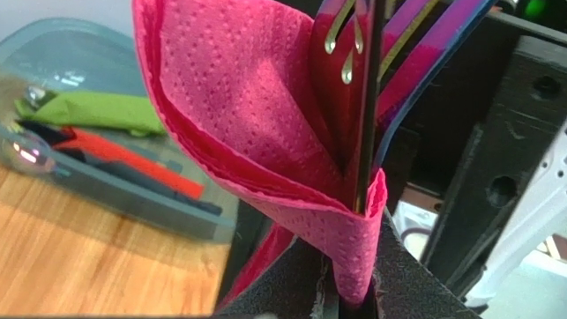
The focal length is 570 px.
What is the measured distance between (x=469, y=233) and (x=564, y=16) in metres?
0.14

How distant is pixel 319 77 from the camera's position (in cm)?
10.6

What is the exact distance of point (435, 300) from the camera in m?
0.08

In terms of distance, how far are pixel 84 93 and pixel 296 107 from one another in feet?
2.25

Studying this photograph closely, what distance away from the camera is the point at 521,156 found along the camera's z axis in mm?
164

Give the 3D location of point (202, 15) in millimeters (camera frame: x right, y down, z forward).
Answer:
(-13, -24, 95)

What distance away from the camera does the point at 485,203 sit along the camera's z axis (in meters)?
0.17

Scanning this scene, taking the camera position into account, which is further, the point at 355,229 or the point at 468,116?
the point at 468,116

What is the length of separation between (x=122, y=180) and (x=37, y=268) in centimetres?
11.7

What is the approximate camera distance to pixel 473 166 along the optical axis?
16.9 centimetres

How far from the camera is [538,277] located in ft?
3.00

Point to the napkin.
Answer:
(239, 103)

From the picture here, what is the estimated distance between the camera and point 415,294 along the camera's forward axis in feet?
0.28

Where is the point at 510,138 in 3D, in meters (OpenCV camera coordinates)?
(0.068, -0.006, 0.163)

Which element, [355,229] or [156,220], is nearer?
[355,229]

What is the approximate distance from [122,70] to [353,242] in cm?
73.5

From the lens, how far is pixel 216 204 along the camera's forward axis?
0.73m

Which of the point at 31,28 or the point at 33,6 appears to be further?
the point at 33,6
